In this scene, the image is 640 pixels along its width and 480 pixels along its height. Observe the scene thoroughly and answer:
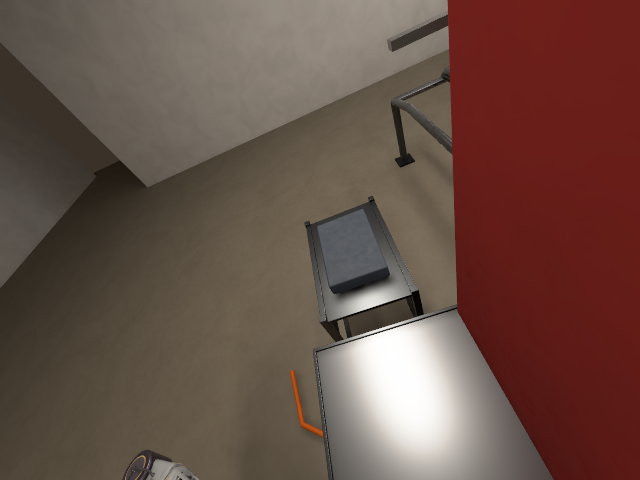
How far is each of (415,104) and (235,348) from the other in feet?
13.091

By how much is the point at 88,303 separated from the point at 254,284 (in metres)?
2.673

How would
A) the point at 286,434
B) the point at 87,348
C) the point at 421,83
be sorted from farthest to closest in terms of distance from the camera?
1. the point at 421,83
2. the point at 87,348
3. the point at 286,434

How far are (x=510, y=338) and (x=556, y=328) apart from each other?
9.54 inches

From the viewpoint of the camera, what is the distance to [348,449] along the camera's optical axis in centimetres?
94.8

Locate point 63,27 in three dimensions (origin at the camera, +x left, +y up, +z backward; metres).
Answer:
(3.755, 3.111, -4.006)

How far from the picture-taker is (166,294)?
3.231 metres

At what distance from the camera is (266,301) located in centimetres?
260.4

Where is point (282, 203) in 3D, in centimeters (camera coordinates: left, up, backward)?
(49.3, 48.0, -359.7)

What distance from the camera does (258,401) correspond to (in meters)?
2.009

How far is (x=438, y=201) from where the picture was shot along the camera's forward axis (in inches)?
103.87

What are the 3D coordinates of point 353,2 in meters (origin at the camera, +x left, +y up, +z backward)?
(-0.523, 3.705, -4.269)

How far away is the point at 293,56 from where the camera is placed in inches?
182.86

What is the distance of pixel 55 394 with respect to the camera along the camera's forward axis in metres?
2.818

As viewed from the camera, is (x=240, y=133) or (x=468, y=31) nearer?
(x=468, y=31)

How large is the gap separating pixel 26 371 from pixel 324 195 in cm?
411.6

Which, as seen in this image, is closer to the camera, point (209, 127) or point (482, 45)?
point (482, 45)

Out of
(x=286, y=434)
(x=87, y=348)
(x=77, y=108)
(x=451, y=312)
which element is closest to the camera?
(x=451, y=312)

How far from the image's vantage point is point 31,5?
3809mm

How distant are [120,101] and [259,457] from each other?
5721 mm

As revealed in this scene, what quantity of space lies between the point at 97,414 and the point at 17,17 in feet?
17.792

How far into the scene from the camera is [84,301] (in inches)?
149.44

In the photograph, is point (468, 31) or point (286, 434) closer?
point (468, 31)
